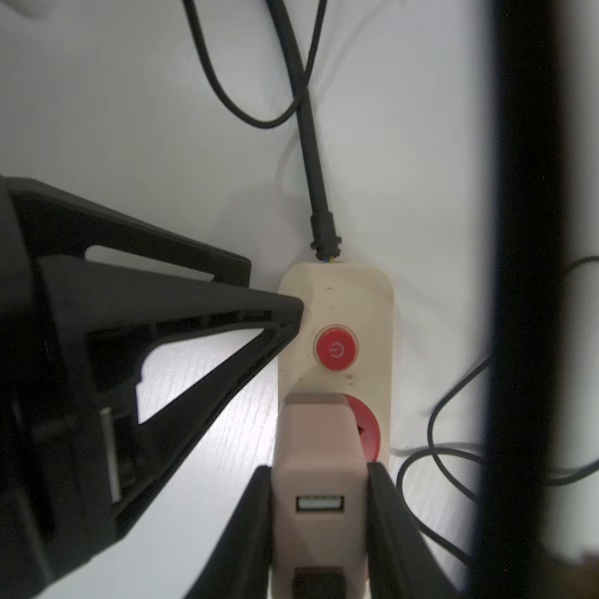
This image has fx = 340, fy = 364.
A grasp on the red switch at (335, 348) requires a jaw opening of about 0.7 in.
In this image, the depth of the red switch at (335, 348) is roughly 5.4 in.
